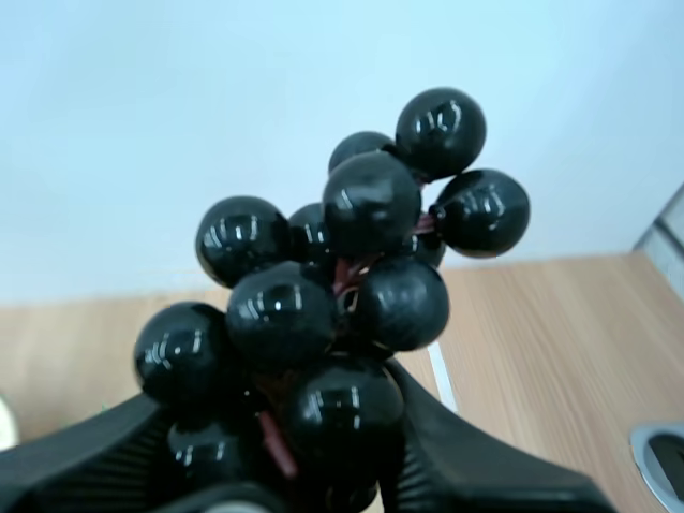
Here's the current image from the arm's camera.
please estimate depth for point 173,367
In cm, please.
8.9 cm
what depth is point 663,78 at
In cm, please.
30.9 cm
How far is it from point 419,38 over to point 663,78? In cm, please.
19.6 cm
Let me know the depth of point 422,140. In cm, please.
10.2 cm
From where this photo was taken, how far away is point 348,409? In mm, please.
83 mm
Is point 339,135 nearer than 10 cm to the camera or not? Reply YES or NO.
NO
